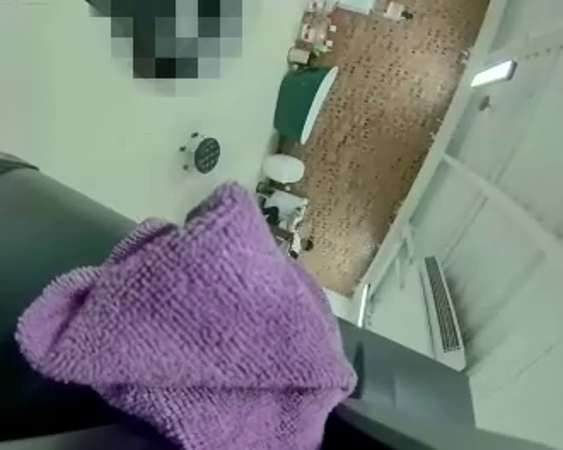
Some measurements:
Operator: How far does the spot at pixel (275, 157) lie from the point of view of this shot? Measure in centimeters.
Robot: 410.0cm.
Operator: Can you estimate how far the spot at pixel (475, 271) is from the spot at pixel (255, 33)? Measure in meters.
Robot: 3.120m.
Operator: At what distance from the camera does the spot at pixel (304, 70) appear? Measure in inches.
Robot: 133.0in.
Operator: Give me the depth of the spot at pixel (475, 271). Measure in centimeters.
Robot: 199.0cm.
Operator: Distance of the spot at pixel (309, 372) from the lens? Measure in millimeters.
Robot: 72mm.
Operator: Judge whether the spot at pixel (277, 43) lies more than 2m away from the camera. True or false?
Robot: True.
